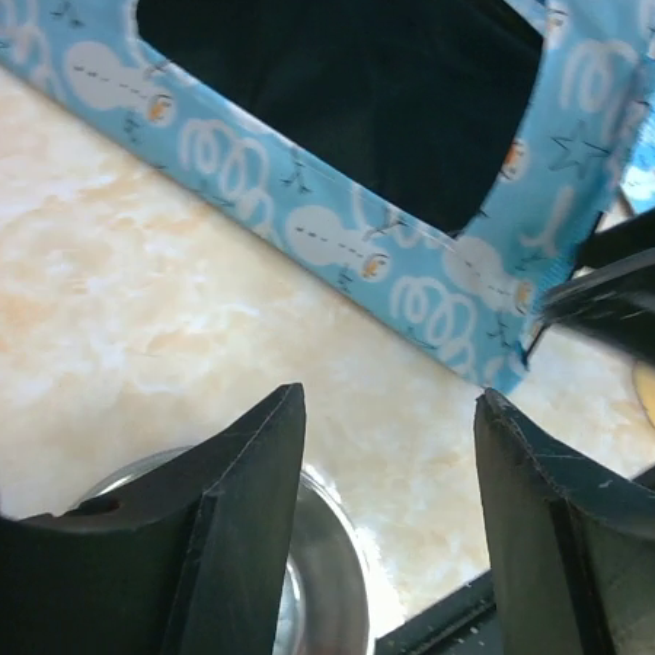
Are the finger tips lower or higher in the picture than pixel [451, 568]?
higher
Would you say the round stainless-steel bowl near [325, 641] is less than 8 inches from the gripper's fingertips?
yes
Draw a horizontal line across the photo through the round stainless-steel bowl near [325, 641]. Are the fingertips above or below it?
above
